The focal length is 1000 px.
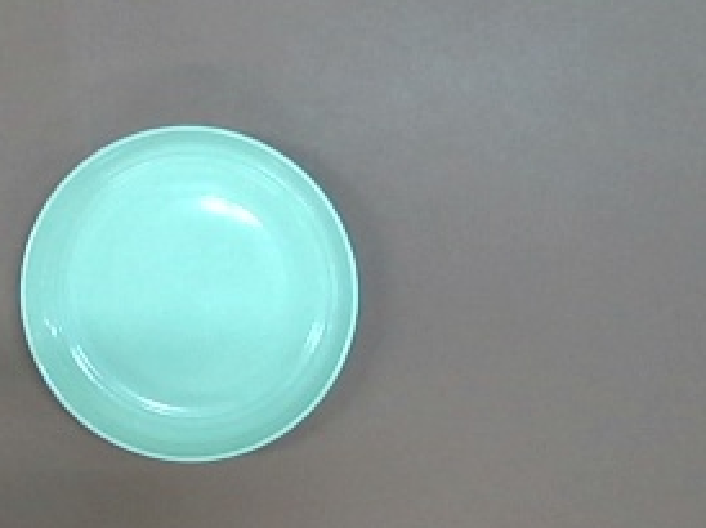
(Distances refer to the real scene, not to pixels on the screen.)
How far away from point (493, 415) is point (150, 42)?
0.306 meters

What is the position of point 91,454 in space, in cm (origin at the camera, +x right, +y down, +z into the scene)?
(-16.4, 11.9, 60.4)

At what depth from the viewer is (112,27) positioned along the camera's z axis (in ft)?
1.934

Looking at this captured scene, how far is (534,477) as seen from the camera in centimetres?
62.6

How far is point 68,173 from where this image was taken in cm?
59.3

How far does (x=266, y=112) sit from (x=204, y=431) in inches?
7.68

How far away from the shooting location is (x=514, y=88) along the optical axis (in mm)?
610

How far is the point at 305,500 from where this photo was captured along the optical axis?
61.6cm

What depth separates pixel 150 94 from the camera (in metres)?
0.594

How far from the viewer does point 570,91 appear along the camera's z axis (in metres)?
0.613

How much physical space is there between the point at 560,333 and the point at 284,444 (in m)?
0.181

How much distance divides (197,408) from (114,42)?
0.224 metres

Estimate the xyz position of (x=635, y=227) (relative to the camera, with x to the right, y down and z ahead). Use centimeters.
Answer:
(16.7, -2.0, 62.1)

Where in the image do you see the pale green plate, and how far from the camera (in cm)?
(186, 297), 59.8 cm

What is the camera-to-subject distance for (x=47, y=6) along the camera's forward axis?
1.922 ft
